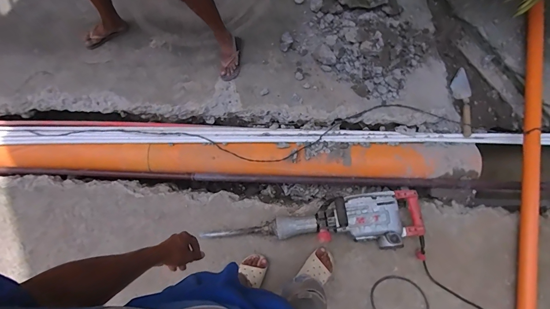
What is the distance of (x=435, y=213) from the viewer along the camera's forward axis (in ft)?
4.250

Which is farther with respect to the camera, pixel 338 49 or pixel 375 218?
pixel 338 49

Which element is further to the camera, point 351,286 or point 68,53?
point 68,53

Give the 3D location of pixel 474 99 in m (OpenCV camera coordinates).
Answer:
(0.975, -0.270, 1.526)

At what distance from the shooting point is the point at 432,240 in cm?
126.3

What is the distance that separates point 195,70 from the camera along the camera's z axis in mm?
1503

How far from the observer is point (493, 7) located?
1.468m

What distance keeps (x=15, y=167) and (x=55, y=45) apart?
66.0cm

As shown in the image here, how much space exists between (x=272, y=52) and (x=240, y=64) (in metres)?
0.163

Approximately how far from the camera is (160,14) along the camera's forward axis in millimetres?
1526

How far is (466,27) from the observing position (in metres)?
1.534

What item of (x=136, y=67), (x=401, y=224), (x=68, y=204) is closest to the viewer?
(x=401, y=224)

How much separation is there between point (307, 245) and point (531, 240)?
867mm

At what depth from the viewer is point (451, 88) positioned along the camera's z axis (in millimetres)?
1516

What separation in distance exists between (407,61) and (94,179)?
155.7 cm

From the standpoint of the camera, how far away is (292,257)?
128.2 cm

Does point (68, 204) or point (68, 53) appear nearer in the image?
point (68, 204)

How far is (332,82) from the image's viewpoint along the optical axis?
1.451 m

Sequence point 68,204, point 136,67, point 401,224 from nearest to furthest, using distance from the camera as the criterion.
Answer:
point 401,224
point 68,204
point 136,67

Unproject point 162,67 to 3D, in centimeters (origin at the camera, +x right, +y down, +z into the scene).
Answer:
(-55.2, -42.9, 153.1)

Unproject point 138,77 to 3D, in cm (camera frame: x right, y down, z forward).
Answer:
(-67.2, -38.0, 153.3)

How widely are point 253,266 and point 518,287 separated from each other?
1029 millimetres

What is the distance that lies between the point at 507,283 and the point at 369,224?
0.597 metres
